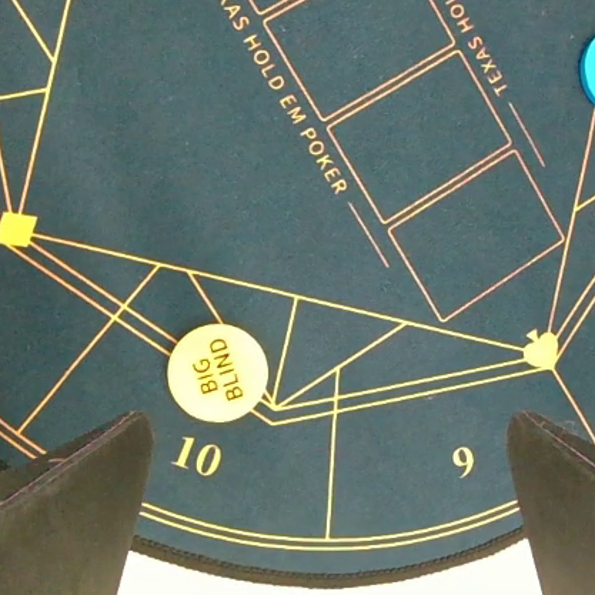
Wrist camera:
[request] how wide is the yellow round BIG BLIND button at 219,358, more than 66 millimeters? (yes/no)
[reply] No.
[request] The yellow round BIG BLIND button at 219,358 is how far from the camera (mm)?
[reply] 315 millimeters.
